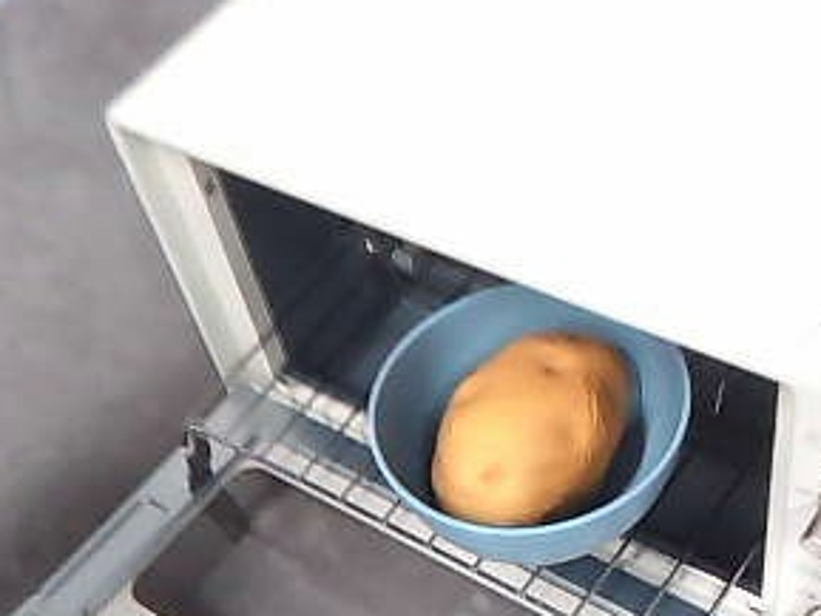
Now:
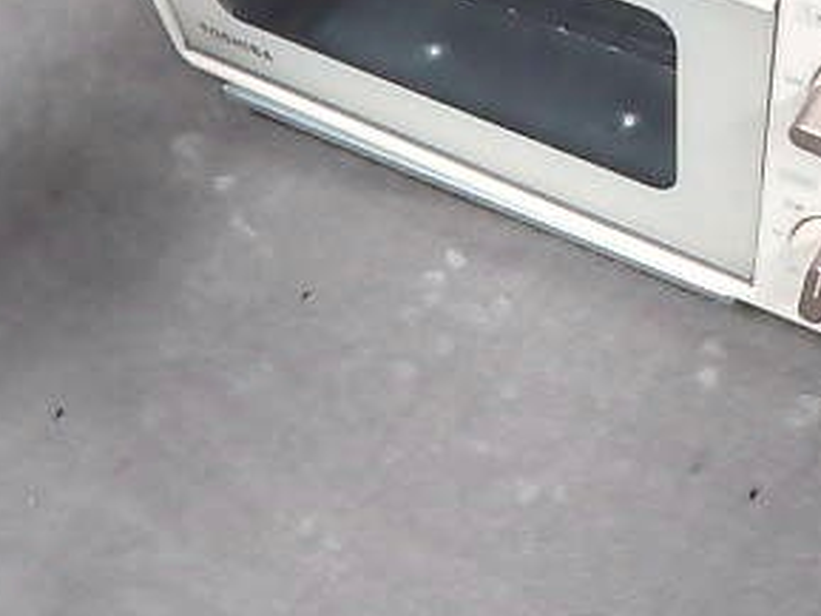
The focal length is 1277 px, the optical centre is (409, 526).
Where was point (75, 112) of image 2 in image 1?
[128, 445]
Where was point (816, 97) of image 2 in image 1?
out of view
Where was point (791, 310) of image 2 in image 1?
out of view
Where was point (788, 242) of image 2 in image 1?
out of view
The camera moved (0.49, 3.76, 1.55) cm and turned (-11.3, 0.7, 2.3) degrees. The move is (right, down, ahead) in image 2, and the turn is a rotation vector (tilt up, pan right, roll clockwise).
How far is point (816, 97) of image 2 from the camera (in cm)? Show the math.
Same point in image 1: out of view, so can't triangulate
Estimated depth ≈ 37.5 cm
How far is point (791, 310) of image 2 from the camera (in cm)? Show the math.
Same point in image 1: out of view, so can't triangulate
Estimated depth ≈ 48.6 cm
